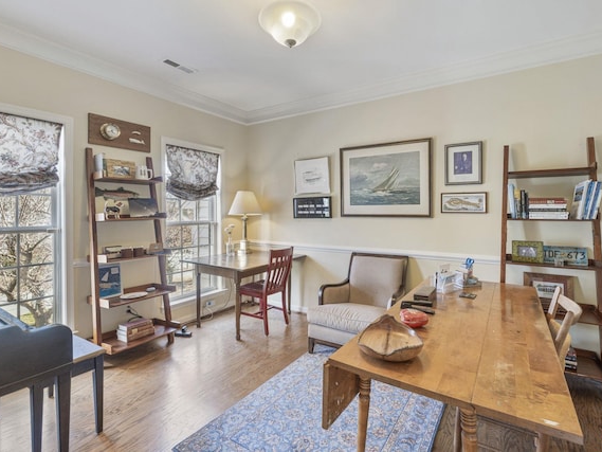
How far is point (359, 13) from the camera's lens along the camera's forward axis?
7.19 ft

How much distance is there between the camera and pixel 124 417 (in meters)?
2.06

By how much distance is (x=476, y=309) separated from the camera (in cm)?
178

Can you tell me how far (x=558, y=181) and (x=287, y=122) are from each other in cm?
299

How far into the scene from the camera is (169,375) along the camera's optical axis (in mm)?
2592

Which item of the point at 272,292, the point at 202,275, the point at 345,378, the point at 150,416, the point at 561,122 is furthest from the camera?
the point at 202,275

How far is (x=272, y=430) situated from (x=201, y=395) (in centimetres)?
68

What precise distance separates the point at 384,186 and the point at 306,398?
2233 millimetres

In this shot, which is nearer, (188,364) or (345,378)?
(345,378)

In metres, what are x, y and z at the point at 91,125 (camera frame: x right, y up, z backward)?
(-1.92, 0.92, -2.92)

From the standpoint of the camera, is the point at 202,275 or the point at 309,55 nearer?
the point at 309,55

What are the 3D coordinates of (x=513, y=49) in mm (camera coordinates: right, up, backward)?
(1824, 1514, -2658)

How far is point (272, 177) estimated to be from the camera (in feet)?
14.2

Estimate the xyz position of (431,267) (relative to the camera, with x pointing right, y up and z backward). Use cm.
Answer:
(134, -42, -320)

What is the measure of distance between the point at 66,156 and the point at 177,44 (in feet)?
4.44

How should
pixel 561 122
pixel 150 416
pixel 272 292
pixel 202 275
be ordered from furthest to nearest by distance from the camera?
pixel 202 275, pixel 272 292, pixel 561 122, pixel 150 416

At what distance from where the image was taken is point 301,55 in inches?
110

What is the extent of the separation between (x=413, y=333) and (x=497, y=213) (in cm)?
211

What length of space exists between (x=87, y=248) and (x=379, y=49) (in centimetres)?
315

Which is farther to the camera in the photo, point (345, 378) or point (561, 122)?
point (561, 122)

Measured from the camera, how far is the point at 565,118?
2563 mm

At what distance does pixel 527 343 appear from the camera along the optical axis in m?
1.32

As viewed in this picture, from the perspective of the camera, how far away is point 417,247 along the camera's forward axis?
10.7ft
